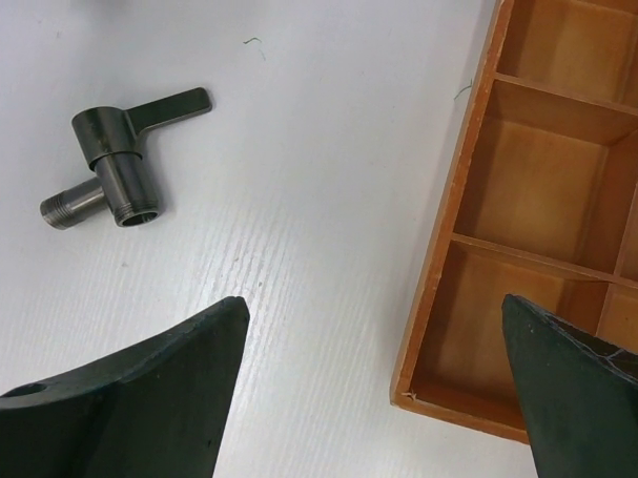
Compared with the left side of the image, does the right side show less or more of the stubby fitting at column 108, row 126?
Less
Moving sideways, through which edge could the stubby fitting leave the frame only after the longer trip: left or right?
Right
If you stood where the camera is, facing the same way, which way, left or right, would you turn your head to look straight at the compartmented wooden tray at column 631, row 199?
Right
If you ran np.flipud on the photo, which side would the compartmented wooden tray at column 631, row 199 appear on, right or left?
Right
